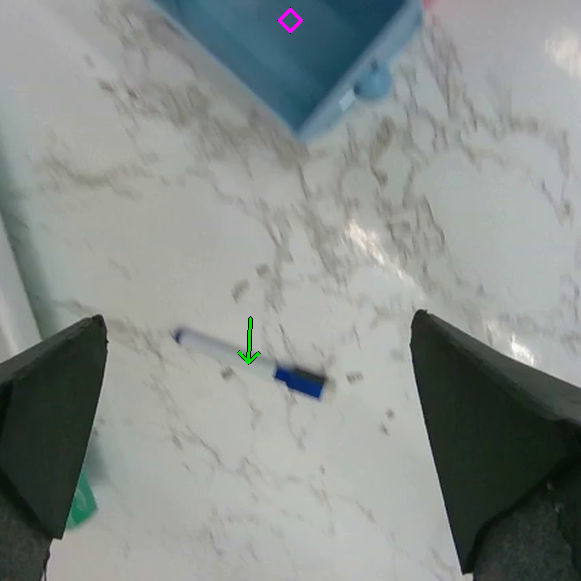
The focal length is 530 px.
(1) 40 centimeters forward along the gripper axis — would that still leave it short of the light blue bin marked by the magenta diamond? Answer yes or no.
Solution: no
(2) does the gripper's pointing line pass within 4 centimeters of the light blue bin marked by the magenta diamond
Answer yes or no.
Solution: yes
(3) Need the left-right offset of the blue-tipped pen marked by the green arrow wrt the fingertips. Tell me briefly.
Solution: Estimate: 0.7 centimeters to the left.
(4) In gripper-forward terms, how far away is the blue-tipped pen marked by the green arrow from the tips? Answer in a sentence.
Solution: That'd be 9.2 centimeters.
